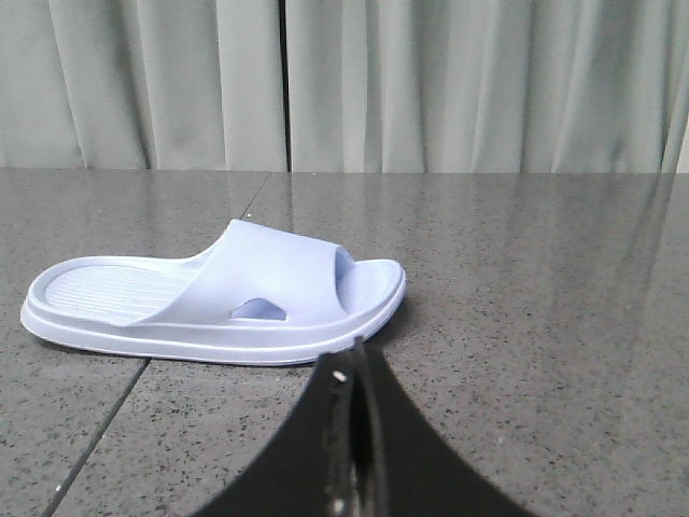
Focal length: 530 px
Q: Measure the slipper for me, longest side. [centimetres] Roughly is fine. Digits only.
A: 23
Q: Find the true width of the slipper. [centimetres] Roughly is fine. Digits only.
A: 7
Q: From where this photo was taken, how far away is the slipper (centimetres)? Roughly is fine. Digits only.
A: 30
